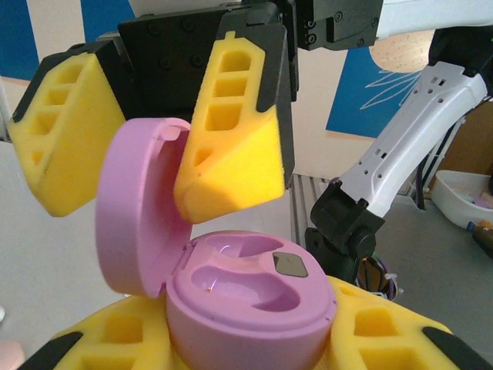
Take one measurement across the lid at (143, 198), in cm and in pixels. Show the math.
Actual span ≈ 3.8 cm
Endpoints: (143, 119), (143, 294)
Apparent span = 294 - 119 = 175 px
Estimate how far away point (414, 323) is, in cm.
6.2
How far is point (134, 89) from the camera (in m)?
0.15
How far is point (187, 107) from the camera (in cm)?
15.1
